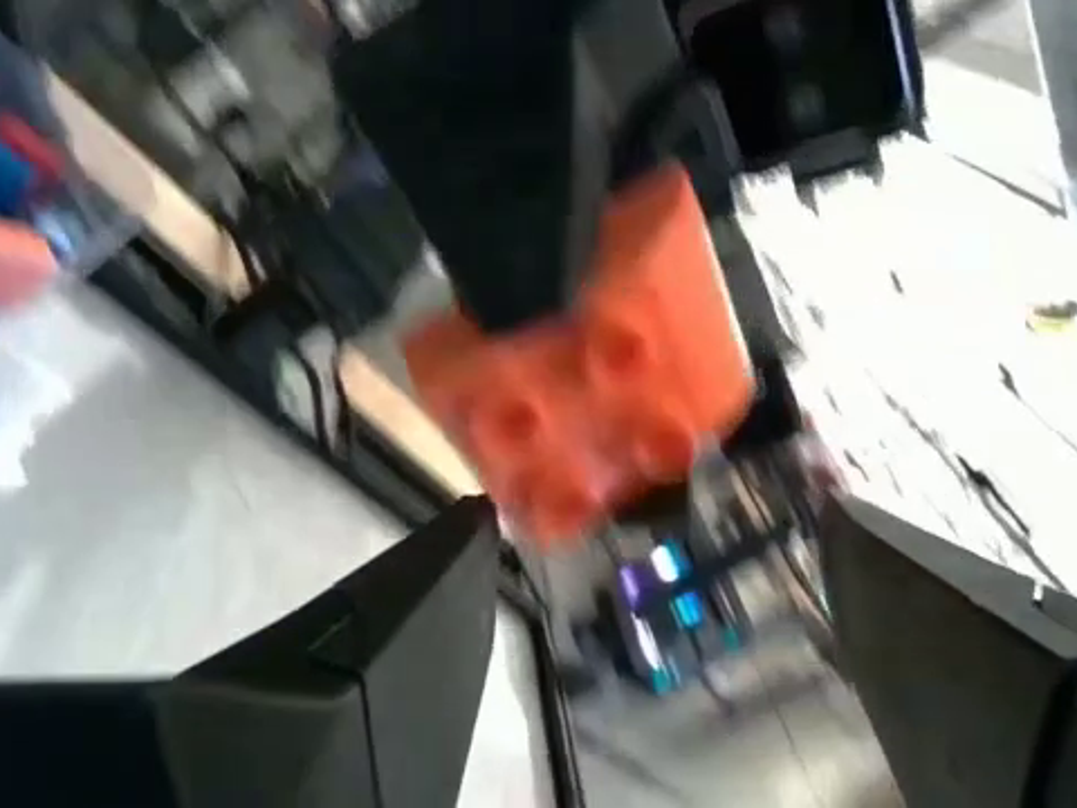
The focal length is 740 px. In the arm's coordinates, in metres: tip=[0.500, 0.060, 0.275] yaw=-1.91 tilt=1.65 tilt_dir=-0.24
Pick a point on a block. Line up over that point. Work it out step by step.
Block: at (597, 371)
Spot straight below the gripper: below the picture
Gap right in the picture ≈ -0.026 m
Gap up in the picture ≈ -0.013 m (measured parallel to the ground, though from here the point appears above the landing spot)
Picture right, in the arm's axes = (cos(yaw), sin(yaw)) = (cos(-1.91), sin(-1.91)) = (-0.333, -0.943)
Picture up, in the arm's axes = (-sin(yaw), cos(yaw)) = (0.943, -0.333)
Move = gap right × picture right + gap up × picture up = -0.026 × (-0.333, -0.943) + (-0.013) × (0.943, -0.333) = (-0.004, 0.029) m
Goal = tip + move = (0.500, 0.060) + (-0.004, 0.029) = (0.496, 0.089) m
Distance to move = √((-0.004)² + 0.029²) = 0.029 m
Already lined up (within 0.02 m)? 0.029 ≥ 0.02, so no
